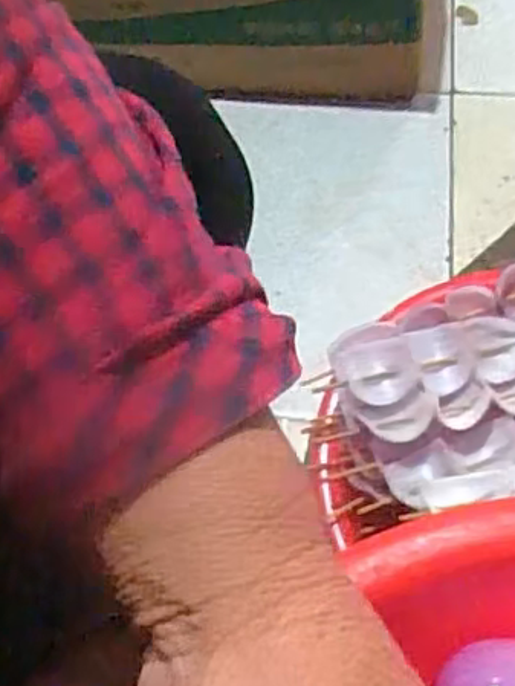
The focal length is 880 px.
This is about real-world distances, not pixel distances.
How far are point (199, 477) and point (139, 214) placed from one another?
73mm

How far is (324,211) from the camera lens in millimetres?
836

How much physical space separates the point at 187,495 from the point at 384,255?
2.028 ft

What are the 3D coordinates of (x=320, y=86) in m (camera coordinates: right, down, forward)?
(0.064, -0.261, 0.877)

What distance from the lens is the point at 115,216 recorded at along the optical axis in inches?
9.20

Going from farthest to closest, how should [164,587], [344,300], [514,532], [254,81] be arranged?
1. [254,81]
2. [344,300]
3. [514,532]
4. [164,587]

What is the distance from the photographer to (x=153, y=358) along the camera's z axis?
0.216m

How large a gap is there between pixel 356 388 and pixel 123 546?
39.3 cm

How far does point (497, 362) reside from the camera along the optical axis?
618 mm

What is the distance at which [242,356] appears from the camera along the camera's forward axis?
0.741ft

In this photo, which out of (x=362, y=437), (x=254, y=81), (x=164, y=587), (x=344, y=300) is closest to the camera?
(x=164, y=587)

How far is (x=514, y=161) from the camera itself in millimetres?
843

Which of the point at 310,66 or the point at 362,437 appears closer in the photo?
the point at 362,437

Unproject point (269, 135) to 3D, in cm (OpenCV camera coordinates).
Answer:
(1.3, -21.1, 88.1)

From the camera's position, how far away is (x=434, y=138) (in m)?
0.858

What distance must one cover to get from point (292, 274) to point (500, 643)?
0.507m

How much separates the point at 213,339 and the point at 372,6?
0.648m

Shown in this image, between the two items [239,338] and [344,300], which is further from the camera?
[344,300]

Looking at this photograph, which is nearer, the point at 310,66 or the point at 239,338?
the point at 239,338

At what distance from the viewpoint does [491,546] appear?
0.320 metres

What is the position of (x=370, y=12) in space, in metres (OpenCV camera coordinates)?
(0.104, -0.303, 0.789)

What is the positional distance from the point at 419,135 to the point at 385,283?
177mm

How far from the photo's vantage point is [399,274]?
791 millimetres
